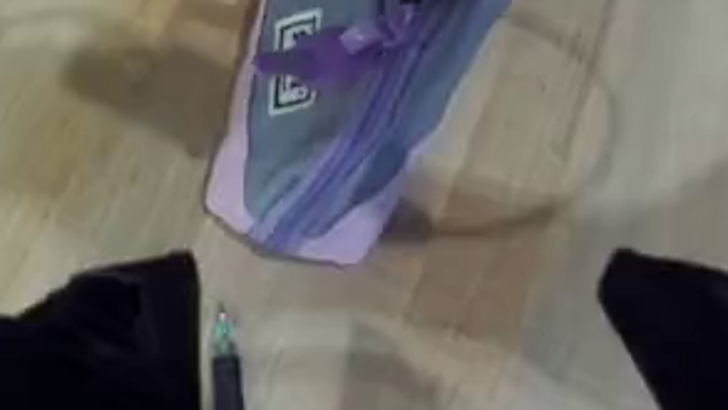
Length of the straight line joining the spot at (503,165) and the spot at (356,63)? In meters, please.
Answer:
0.130
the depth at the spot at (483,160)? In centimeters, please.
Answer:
41.5
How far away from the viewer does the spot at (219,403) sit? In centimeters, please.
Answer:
33.7
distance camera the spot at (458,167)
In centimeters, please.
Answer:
41.0
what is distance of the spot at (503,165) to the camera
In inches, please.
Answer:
16.4
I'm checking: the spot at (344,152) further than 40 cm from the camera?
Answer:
no
